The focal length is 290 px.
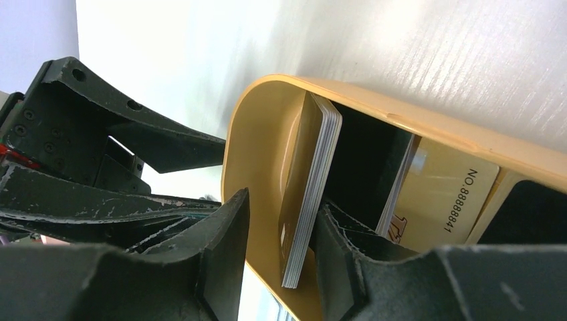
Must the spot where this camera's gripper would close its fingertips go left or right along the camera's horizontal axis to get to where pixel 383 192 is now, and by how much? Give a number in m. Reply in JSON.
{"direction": "right", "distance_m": 0.043}

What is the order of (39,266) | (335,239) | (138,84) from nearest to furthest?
(39,266)
(335,239)
(138,84)

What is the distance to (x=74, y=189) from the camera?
5.41 inches

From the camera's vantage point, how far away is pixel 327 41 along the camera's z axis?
0.151 meters

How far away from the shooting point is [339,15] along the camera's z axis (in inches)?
5.65

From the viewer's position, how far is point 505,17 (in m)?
0.097

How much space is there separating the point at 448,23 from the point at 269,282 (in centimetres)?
13.8

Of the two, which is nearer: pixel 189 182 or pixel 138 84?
pixel 189 182

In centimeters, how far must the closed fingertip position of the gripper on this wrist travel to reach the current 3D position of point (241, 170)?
2.8

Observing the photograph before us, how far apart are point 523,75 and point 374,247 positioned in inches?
3.08

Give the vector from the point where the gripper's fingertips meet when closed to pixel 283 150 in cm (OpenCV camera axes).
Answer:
(0.3, -2.3, 1.8)

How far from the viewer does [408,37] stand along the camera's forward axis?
0.121m

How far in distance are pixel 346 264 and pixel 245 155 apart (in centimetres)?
10.3

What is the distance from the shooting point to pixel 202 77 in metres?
0.251

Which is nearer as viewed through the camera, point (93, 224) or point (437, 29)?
point (437, 29)

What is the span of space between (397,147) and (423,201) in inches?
0.89

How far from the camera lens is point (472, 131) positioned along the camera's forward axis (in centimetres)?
8.8

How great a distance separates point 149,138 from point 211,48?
0.093m

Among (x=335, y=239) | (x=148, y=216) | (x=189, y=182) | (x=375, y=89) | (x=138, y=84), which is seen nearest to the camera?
(x=335, y=239)

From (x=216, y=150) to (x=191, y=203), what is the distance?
0.048m

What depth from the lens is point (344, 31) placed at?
0.143m

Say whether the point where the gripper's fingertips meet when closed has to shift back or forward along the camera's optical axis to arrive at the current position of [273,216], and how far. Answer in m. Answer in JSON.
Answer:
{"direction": "forward", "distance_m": 0.026}

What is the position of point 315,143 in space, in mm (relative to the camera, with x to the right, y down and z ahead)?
(13, -7, 107)

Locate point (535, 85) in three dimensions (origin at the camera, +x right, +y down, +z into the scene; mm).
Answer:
(83, -25, 93)

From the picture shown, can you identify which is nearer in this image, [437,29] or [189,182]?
[437,29]

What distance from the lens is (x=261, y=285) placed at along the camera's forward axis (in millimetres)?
194

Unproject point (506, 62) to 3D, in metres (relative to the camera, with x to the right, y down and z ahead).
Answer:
(0.077, -0.034, 0.098)
